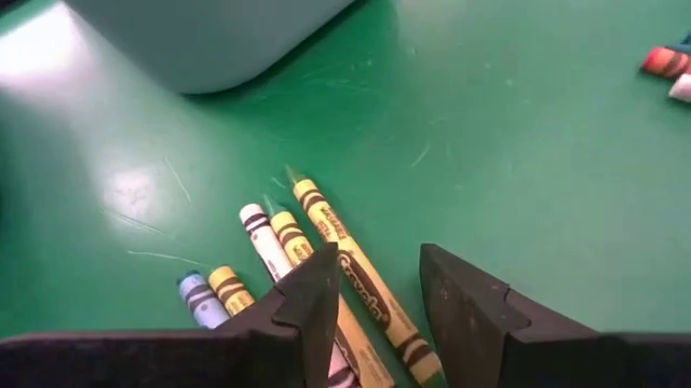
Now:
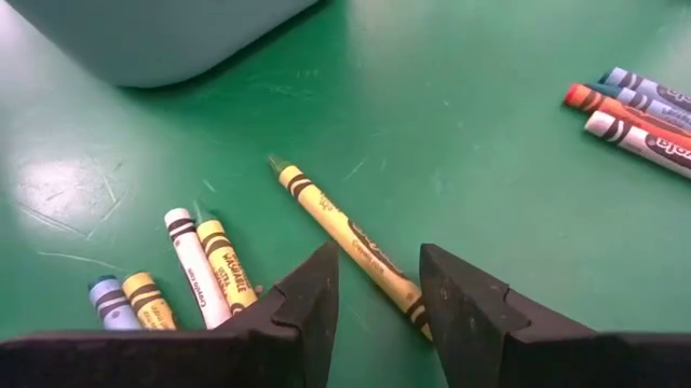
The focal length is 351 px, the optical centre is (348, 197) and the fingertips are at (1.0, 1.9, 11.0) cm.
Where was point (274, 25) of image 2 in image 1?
[323, 22]
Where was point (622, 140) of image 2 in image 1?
out of view
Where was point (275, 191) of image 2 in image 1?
[339, 183]
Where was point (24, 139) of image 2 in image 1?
[106, 150]
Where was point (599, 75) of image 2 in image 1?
[683, 35]
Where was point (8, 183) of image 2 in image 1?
[97, 191]
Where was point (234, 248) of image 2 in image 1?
[307, 237]
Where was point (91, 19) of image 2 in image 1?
[159, 31]
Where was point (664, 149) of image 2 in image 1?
out of view
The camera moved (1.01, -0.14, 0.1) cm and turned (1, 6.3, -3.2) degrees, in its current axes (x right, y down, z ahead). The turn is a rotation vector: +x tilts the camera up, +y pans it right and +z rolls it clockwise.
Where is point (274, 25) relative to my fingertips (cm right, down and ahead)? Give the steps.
In image 1: (323, 22)
Lens distortion: small
Corrected for the turn = (323, 22) rotated by (-1, -6.3, 3.2) degrees = (294, 25)
Shift in x = 294 - 274 = 20 px
Pixels from centre = 294 - 348 = -54 px
Depth = (focal length * move right - pixels from centre * move ahead) / shift = (351 * 1.01 - (-54) * 0.1) / 20 = (354.51 - (-5.4)) / 20 = 359.91 / 20 = 18.0 cm
Right of the camera = (x - centre x) * depth / focal length = (274 - 348) * 18.0 / 351 = -3.8 cm
Down from the camera = (y - centre y) * depth / focal length = (25 - 197) * 18.0 / 351 = -8.8 cm
Offset = (right, down, depth) - fingertips = (-3.8, -8.8, 18.0) - (1.0, 1.9, 11.0) = (-4.8, -10.7, 7.0) cm
Is that point where the fingertips would close? no
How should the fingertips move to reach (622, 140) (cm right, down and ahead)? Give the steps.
In image 1: out of view, so can't triangulate
Depth: about 13.4 cm
Right of the camera = (x - centre x) * depth / focal length = (622 - 348) * 13.4 / 351 = 10.5 cm
Down from the camera = (y - centre y) * depth / focal length = (140 - 197) * 13.4 / 351 = -2.2 cm
Offset = (right, down, depth) - fingertips = (10.5, -2.2, 13.4) - (1.0, 1.9, 11.0) = (9.5, -4.1, 2.4) cm
Is that point where the fingertips would close? no
